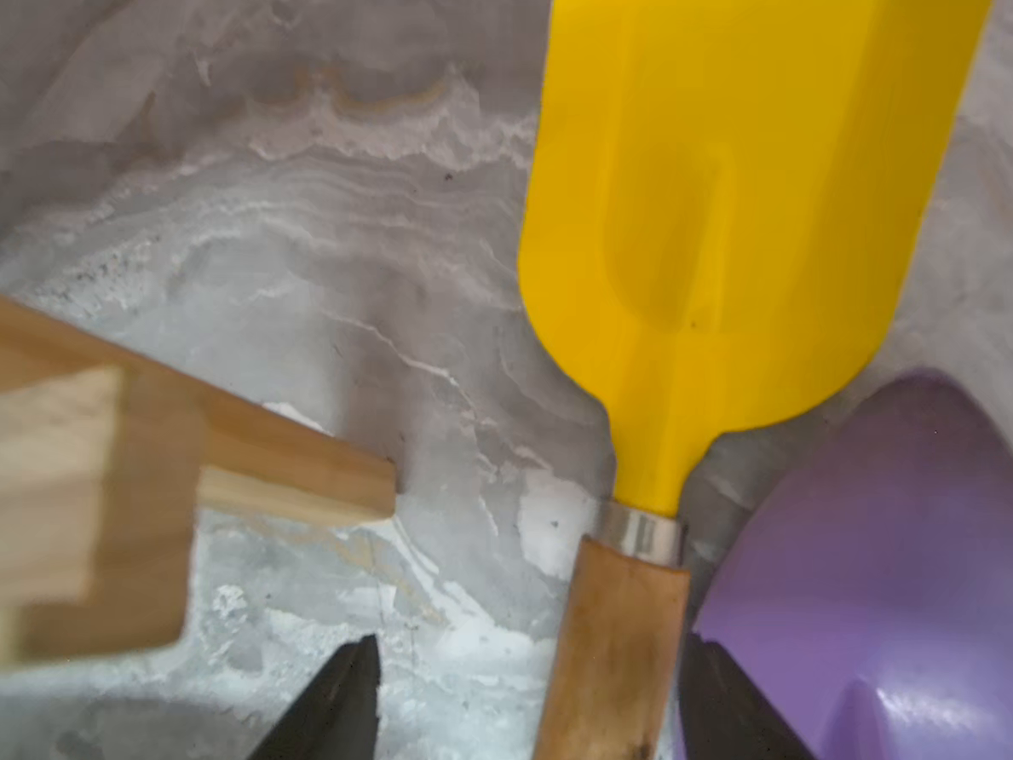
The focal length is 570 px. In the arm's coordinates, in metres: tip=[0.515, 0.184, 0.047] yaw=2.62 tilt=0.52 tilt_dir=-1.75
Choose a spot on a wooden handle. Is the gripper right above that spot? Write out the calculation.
Wooden handle: pixel (600, 693)
Where the gripper would land: (551, 633)
Gap right in the image ≈ 0.010 m
Gap up in the image ≈ -0.007 m
Image right, in the arm's axes = (cos(yaw), sin(yaw)) = (cos(2.62), sin(2.62)) = (-0.867, 0.498)
Image up, in the arm's axes = (-sin(yaw), cos(yaw)) = (-0.498, -0.867)
Move = gap right · image right + gap up · image up = 0.010 · (-0.867, 0.498) + (-0.007) · (-0.498, -0.867) = (-0.005, 0.011) m
Target = tip + move = (0.515, 0.184) + (-0.005, 0.011) = (0.510, 0.195) m
Distance to move = √((-0.005)² + 0.011²) = 0.012 m
Lined up (within 0.02 m)? 0.012 < 0.02, so yes
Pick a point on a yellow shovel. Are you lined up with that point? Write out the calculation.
Yellow shovel: pixel (741, 180)
Where the gripper would land: (551, 633)
Gap right in the image ≈ 0.037 m
Gap up in the image ≈ 0.081 m
Image right, in the arm's axes = (cos(yaw), sin(yaw)) = (cos(2.62), sin(2.62)) = (-0.867, 0.498)
Image up, in the arm's axes = (-sin(yaw), cos(yaw)) = (-0.498, -0.867)
Move = gap right · image right + gap up · image up = 0.037 · (-0.867, 0.498) + 0.081 · (-0.498, -0.867) = (-0.072, -0.052) m
Target = tip + move = (0.515, 0.184) + (-0.072, -0.052) = (0.443, 0.132) m
Distance to move = √((-0.072)² + (-0.052)²) = 0.089 m
Lined up (within 0.02 m)? 0.089 ≥ 0.02, so no
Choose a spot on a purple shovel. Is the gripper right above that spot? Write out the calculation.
Purple shovel: pixel (900, 595)
Where the gripper would land: (551, 633)
Gap right in the image ≈ 0.063 m
Gap up in the image ≈ 0.009 m
Image right, in the arm's axes = (cos(yaw), sin(yaw)) = (cos(2.62), sin(2.62)) = (-0.867, 0.498)
Image up, in the arm's axes = (-sin(yaw), cos(yaw)) = (-0.498, -0.867)
Move = gap right · image right + gap up · image up = 0.063 · (-0.867, 0.498) + 0.009 · (-0.498, -0.867) = (-0.059, 0.024) m
Target = tip + move = (0.515, 0.184) + (-0.059, 0.024) = (0.456, 0.208) m
Distance to move = √((-0.059)² + 0.024²) = 0.064 m
Lined up (within 0.02 m)? 0.064 ≥ 0.02, so no
